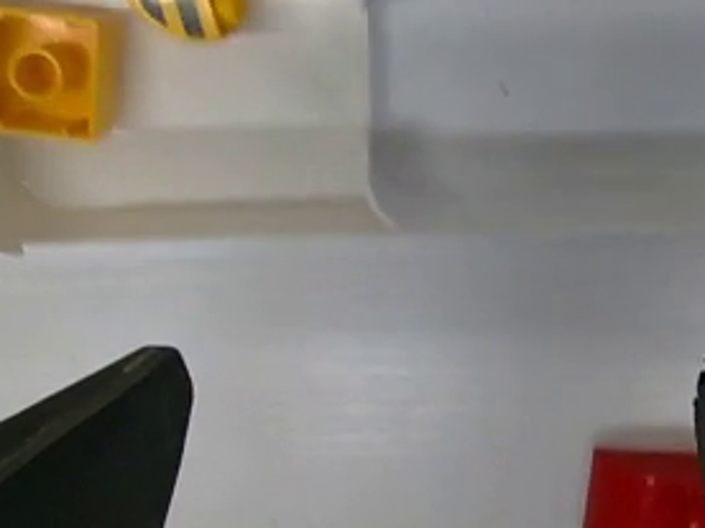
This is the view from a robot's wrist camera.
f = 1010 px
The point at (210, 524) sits 0.33 meters from the camera.
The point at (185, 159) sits 0.29 meters from the camera.
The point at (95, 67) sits 0.26 meters from the camera.
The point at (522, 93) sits 0.28 meters from the camera.
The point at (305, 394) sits 0.31 meters from the camera.
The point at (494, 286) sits 0.30 meters from the camera.
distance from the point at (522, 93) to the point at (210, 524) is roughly 0.17 meters
